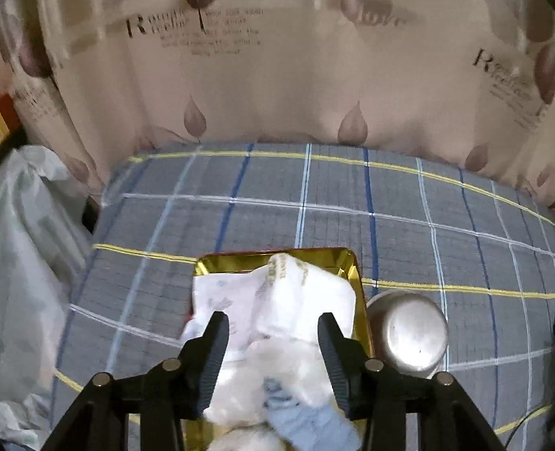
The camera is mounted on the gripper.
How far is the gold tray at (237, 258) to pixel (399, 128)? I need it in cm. ~35.1 cm
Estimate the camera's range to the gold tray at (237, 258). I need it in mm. ~262 mm
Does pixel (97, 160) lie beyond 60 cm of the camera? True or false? False
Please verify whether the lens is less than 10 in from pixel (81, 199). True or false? False
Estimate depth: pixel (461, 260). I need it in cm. ~29.8 cm
